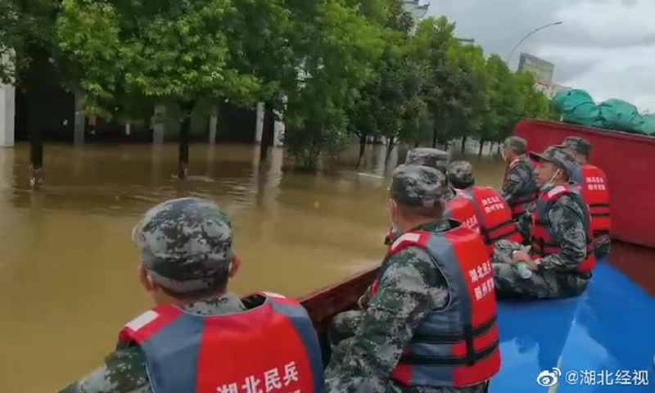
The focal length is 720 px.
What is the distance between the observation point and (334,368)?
8.40ft

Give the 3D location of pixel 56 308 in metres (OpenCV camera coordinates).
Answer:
(-2.71, 1.11, 7.20)

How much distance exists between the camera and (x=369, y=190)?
18547mm

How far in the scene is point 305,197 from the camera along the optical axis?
16.1 metres

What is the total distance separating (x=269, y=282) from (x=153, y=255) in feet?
23.8

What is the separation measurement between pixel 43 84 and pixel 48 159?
233 inches

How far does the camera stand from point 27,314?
694cm

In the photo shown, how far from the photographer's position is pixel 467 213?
494 cm

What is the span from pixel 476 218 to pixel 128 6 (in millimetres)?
9208

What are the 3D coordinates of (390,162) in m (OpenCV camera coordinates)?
(2.49, -1.35, 28.69)

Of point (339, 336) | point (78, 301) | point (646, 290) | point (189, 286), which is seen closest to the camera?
point (189, 286)

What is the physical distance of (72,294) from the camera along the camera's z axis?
770cm

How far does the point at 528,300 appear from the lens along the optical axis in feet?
15.0

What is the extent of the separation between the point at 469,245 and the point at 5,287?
21.4 feet

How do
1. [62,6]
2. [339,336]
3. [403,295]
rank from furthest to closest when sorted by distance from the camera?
[62,6]
[339,336]
[403,295]

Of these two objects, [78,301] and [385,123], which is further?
[385,123]

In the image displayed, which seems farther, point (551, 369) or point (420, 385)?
point (551, 369)

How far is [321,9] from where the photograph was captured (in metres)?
15.6

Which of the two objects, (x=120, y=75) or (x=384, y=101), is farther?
(x=384, y=101)

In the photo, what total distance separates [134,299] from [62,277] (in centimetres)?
120

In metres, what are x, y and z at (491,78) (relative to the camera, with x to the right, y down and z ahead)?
(6.88, -4.96, 30.23)

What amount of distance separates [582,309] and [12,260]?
6.89 metres

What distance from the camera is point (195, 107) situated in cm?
1376
